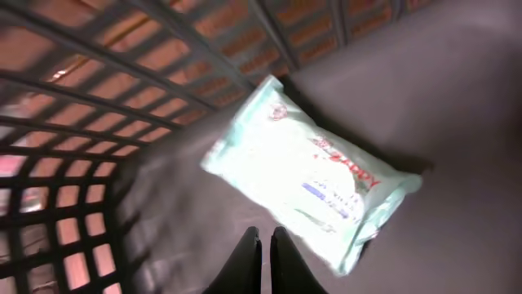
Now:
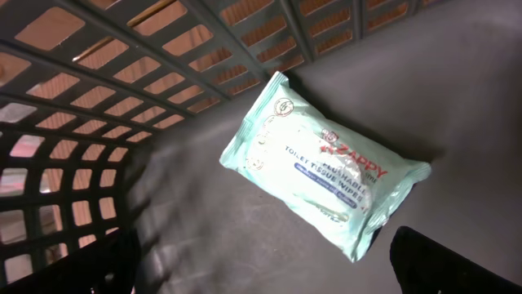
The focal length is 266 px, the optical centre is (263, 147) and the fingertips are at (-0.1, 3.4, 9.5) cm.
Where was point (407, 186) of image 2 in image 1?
[398, 197]
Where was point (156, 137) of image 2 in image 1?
[143, 150]
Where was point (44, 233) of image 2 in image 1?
[27, 254]
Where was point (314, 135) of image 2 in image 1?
[307, 141]
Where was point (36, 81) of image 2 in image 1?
[8, 101]
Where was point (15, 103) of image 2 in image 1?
out of view
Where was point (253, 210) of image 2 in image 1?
[244, 223]
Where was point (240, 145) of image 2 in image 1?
[228, 150]
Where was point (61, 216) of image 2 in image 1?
[47, 234]
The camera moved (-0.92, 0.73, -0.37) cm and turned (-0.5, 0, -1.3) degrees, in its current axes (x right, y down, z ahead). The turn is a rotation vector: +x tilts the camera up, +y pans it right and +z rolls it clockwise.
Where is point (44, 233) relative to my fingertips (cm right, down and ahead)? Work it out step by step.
In image 1: (27, 254)
Lens distortion: small
Corrected for the turn = (27, 254) rotated by (0.5, 0, 1.3) degrees = (25, 246)
Shift in x = 25 - 44 = -19 px
Pixels from centre = 25 - 263 = -238 px
Depth = (focal length · move right - pixels from centre · move ahead) / shift = (266 · (-0.92) - (-238) · (-0.37)) / (-19) = (-244.72 - 88.06) / (-19) = -332.78 / (-19) = 17.5 cm
Right of the camera ≈ -14.6 cm
Down from the camera ≈ 5.8 cm
From the fingertips = (right, down, depth) - fingertips = (-14.6, 5.8, 17.5) - (-0.1, 3.4, 9.5) = (-14.5, 2.4, 8.0) cm
Would the fingertips close on that exact spot? no
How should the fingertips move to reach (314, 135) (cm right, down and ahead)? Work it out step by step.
In image 1: (307, 141)
Lens distortion: small
Corrected for the turn = (307, 141) rotated by (0.5, 0, 1.3) degrees = (307, 140)
Shift in x = 307 - 314 = -7 px, too small to triangulate
Estimated depth ≈ 17.8 cm
Right of the camera = (x - centre x) · depth / focal length = (314 - 263) · 17.8 / 266 = 3.4 cm
Down from the camera = (y - centre y) · depth / focal length = (135 - 147) · 17.8 / 266 = -0.8 cm
From the fingertips = (right, down, depth) - fingertips = (3.4, -0.8, 17.8) - (-0.1, 3.4, 9.5) = (3.5, -4.2, 8.3) cm
Would the fingertips close on that exact spot? no
